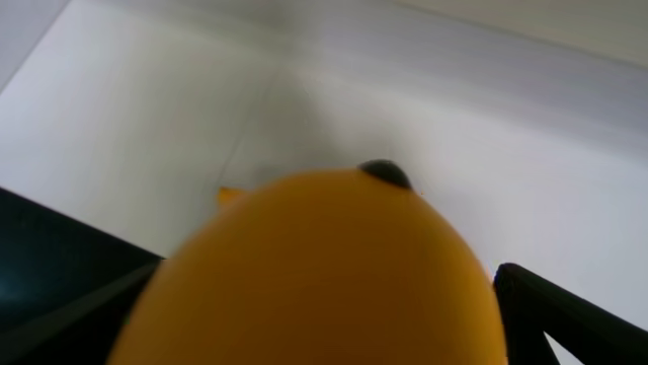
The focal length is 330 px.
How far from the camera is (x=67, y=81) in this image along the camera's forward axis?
210mm

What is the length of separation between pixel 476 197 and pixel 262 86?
0.138 meters

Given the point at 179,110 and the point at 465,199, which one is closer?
the point at 465,199

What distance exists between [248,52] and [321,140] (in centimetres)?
7.9

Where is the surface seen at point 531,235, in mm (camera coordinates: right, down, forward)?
(108, 26, 164)

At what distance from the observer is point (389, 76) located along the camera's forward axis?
7.88 inches

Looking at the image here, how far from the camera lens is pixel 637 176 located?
17.1 centimetres

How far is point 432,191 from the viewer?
175 mm

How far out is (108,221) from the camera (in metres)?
0.178

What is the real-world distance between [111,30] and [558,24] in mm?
283

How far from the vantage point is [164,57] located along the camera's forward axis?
21.3 centimetres

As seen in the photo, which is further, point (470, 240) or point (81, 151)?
point (81, 151)

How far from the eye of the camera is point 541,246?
6.39 inches

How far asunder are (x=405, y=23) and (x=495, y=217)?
13.4 centimetres

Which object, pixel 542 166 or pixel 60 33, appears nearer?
pixel 542 166

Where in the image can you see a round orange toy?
(315, 274)

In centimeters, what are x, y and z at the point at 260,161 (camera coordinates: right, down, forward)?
(-3.2, -1.2, 18.6)

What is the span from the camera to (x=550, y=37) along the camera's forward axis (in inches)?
7.76
